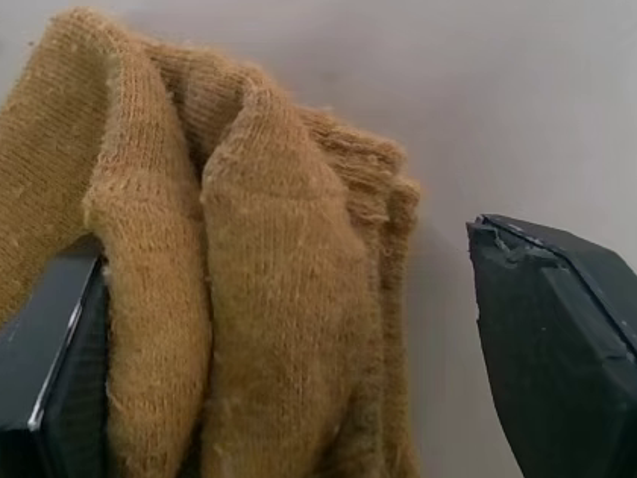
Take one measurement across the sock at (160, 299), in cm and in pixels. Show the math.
Actual size: about 5.8 cm
Opposite edges: (112, 463), (232, 60)
Size in the image = sqrt((232 - 112)^2 + (463 - 60)^2) = 420 px
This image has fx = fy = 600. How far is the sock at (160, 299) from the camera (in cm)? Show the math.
Depth = focal length * actual size / size in the image = 600 * 5.8 / 420 = 8.3 cm
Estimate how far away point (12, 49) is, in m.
0.13
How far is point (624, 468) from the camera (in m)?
0.06
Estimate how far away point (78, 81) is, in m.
0.10
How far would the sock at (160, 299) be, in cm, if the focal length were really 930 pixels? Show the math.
Depth = focal length * actual size / size in the image = 930 * 5.8 / 420 = 12.8 cm
